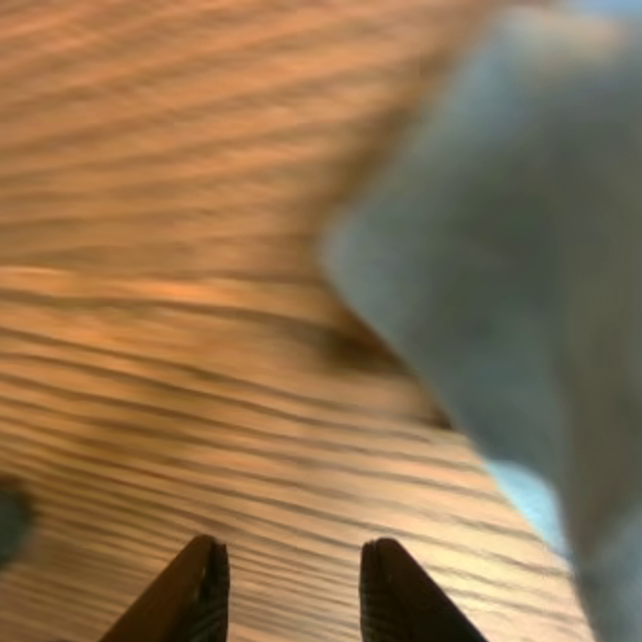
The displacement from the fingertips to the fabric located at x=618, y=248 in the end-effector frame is 5.2 cm right, 4.4 cm up and 2.4 cm forward.
